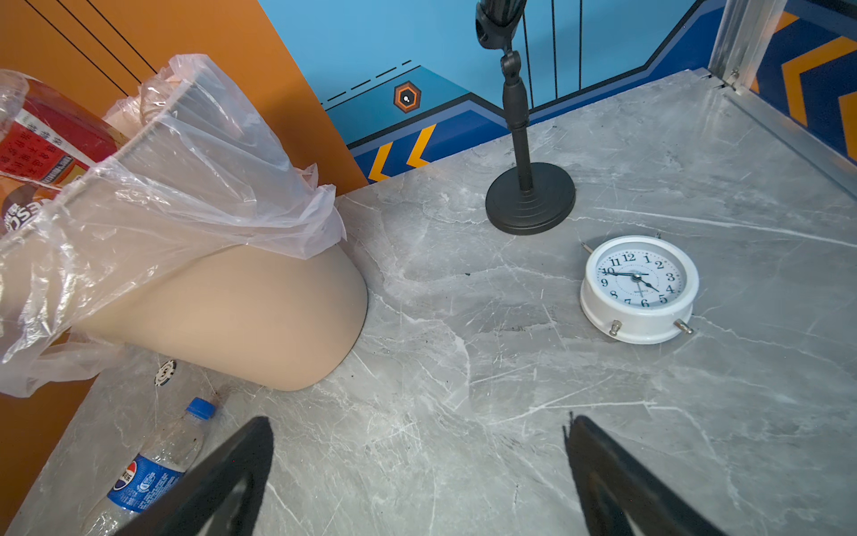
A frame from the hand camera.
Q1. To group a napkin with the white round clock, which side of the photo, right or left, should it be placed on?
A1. right

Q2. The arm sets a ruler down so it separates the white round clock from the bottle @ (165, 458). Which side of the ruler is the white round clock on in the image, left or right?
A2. right

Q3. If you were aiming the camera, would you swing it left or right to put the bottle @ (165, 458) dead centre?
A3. left

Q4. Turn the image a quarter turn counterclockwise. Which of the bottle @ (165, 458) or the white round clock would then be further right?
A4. the bottle

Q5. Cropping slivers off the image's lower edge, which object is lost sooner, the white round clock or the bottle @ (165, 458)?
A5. the bottle

